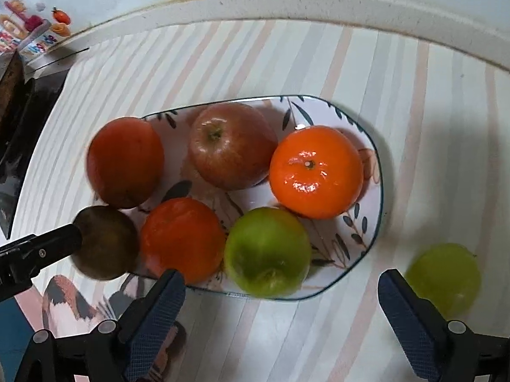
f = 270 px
Question: Which way should a wrist camera swing, left or right, to re-center its view from the brownish fruit seen at (105, 242) to the red apple seen at (231, 145)? Format: JSON
Answer: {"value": "right"}

Question: In a frame centered on the green apple seen at (266, 251) with image x pointing right, is the x coordinate of the brownish fruit seen at (105, 242) positive or negative? Format: JSON
Answer: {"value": "negative"}

Question: Suppose a haze effect is added that grows stronger toward the bottom of the picture; which of the red apple seen at (231, 145) or the green apple seen at (266, 251) looks hazier? Format: JSON
Answer: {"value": "the green apple"}

